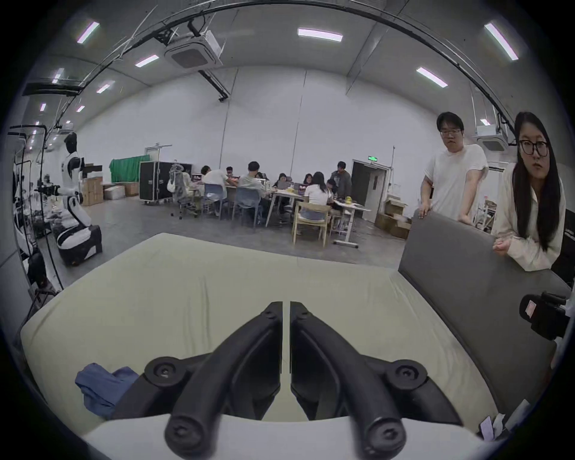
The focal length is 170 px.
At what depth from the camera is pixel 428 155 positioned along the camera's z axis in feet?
15.658

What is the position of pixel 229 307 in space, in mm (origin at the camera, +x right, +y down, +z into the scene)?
(-237, 312, 622)

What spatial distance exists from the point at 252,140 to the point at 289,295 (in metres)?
5.613

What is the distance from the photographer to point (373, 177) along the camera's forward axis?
595.0 centimetres

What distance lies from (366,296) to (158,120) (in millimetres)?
8639

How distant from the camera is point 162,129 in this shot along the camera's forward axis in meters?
4.906

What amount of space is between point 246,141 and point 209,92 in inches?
106.44

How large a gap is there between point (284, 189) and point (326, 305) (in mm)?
3698

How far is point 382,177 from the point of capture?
18.459ft

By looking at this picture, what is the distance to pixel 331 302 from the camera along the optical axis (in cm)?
74.3

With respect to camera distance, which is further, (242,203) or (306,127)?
(306,127)

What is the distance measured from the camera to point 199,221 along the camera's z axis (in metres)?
3.278

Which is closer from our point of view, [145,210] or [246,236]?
[246,236]

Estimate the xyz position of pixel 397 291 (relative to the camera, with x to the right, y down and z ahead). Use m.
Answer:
(0.674, 0.372, 0.864)

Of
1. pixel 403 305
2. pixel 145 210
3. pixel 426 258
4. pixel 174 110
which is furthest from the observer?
pixel 174 110

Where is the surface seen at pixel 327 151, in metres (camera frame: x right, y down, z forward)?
(1.293, -2.615, 5.145)

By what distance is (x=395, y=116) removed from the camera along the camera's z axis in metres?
4.500

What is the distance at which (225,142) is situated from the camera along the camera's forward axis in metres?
5.136

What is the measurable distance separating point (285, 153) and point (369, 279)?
16.888 ft

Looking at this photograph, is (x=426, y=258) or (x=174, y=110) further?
(x=174, y=110)

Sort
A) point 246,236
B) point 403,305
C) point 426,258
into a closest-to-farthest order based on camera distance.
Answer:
point 403,305
point 426,258
point 246,236

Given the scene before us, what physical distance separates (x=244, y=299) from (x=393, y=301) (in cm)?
77.3

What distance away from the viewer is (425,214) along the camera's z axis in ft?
3.061
